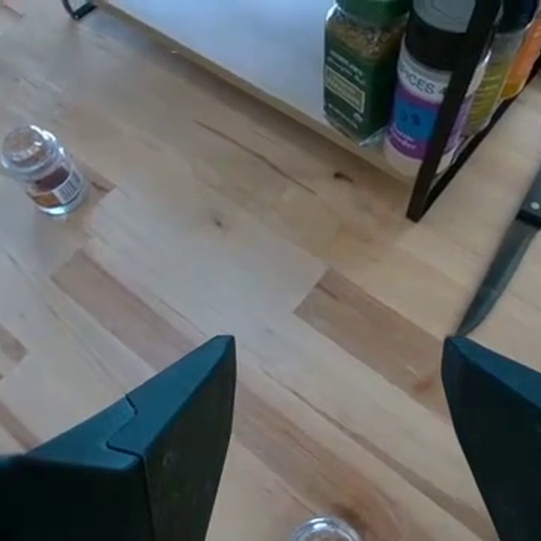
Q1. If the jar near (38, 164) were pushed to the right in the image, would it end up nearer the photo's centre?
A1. yes

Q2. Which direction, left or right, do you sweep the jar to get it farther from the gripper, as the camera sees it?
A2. left

